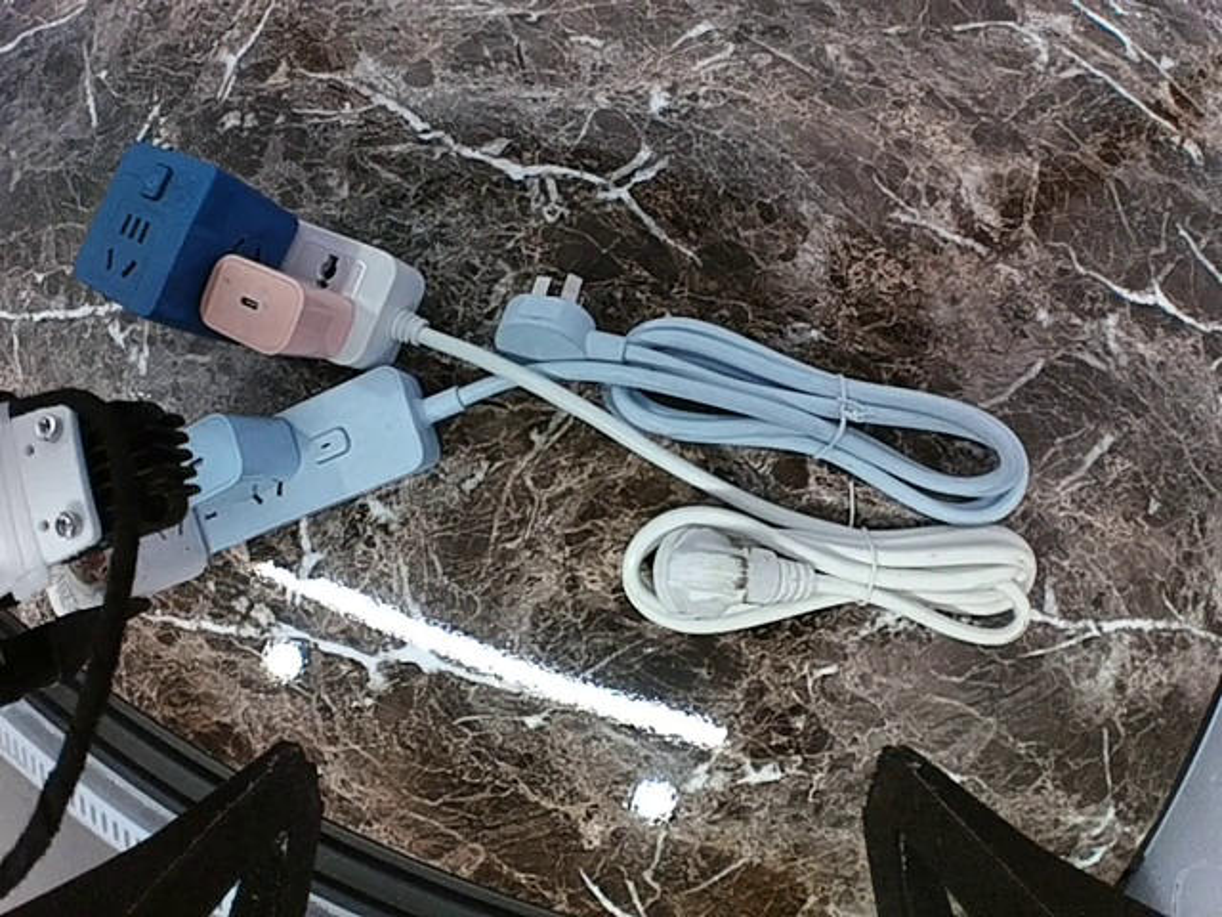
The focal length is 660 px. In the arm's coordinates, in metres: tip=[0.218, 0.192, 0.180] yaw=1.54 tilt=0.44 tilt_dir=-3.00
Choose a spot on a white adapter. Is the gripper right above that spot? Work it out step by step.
White adapter: at (325, 258)
Going straight down, the gripper lands at: (629, 595)
Error right in the picture ≈ -0.122 m
Error up in the picture ≈ 0.132 m
Picture right, in the arm's axes = (cos(yaw), sin(yaw)) = (cos(1.54), sin(1.54)) = (0.031, 1.000)
Picture up, in the arm's axes = (-sin(yaw), cos(yaw)) = (-1.000, 0.031)
Move = error right * picture right + error up * picture up = -0.122 * (0.031, 1.000) + 0.132 * (-1.000, 0.031) = (-0.136, -0.118) m
Goal = tip + move = (0.218, 0.192) + (-0.136, -0.118) = (0.082, 0.074) m
Length of the move = sqrt((-0.136)^2 + (-0.118)^2) = 0.180 m
Lined up (within 0.02 m)? 0.180 >= 0.02, so no
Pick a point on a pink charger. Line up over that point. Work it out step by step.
Pink charger: at (260, 306)
Going straight down, the gripper lands at: (629, 595)
Error right in the picture ≈ -0.122 m
Error up in the picture ≈ 0.103 m
Picture right, in the arm's axes = (cos(yaw), sin(yaw)) = (cos(1.54), sin(1.54)) = (0.031, 1.000)
Picture up, in the arm's axes = (-sin(yaw), cos(yaw)) = (-1.000, 0.031)
Move = error right * picture right + error up * picture up = -0.122 * (0.031, 1.000) + 0.103 * (-1.000, 0.031) = (-0.107, -0.119) m
Goal = tip + move = (0.218, 0.192) + (-0.107, -0.119) = (0.111, 0.073) m
Length of the move = sqrt((-0.107)^2 + (-0.119)^2) = 0.160 m
Lined up before the move (within 0.02 m)? 0.160 >= 0.02, so no
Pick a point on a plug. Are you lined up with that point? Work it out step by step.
Plug: at (176, 214)
Going straight down, the gripper lands at: (629, 595)
Error right in the picture ≈ -0.152 m
Error up in the picture ≈ 0.136 m
Picture right, in the arm's axes = (cos(yaw), sin(yaw)) = (cos(1.54), sin(1.54)) = (0.031, 1.000)
Picture up, in the arm's axes = (-sin(yaw), cos(yaw)) = (-1.000, 0.031)
Move = error right * picture right + error up * picture up = -0.152 * (0.031, 1.000) + 0.136 * (-1.000, 0.031) = (-0.141, -0.148) m
Goal = tip + move = (0.218, 0.192) + (-0.141, -0.148) = (0.077, 0.044) m
Length of the move = sqrt((-0.141)^2 + (-0.148)^2) = 0.204 m
Lined up (within 0.02 m)? 0.204 >= 0.02, so no
